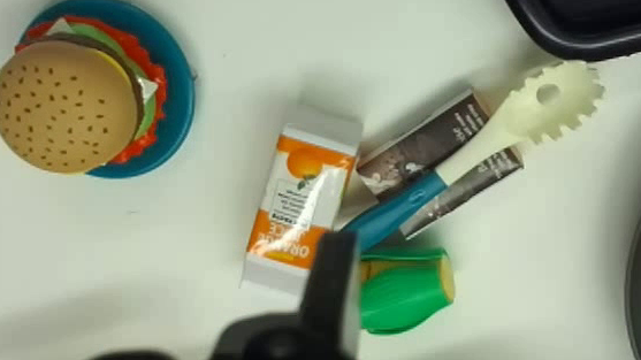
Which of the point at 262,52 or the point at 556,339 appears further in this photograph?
the point at 556,339

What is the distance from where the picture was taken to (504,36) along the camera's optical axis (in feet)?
1.401

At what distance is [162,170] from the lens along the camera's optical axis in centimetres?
48.3

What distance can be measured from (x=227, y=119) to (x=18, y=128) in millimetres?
104

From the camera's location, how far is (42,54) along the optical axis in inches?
15.92

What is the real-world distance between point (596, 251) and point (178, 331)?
24.8 cm

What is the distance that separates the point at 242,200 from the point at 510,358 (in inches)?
7.13

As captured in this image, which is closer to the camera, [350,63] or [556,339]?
[350,63]

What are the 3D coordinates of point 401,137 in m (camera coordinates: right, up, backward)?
(0.042, 0.022, -0.435)

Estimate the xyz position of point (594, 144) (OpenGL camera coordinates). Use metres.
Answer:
(0.147, 0.019, -0.439)

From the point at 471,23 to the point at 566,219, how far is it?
12.2 cm

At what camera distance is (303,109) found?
44.3 cm

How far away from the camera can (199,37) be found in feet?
1.487

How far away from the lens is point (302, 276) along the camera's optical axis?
1.447 ft

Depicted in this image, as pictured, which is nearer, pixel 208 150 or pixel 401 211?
pixel 401 211

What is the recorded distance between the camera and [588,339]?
47.9 cm

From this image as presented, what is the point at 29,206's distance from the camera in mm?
503

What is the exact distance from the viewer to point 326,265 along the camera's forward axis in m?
0.141

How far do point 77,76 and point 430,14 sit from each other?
0.569 feet

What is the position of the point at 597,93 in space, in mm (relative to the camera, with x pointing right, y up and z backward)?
(137, 43, -402)

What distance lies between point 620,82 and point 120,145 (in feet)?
0.836
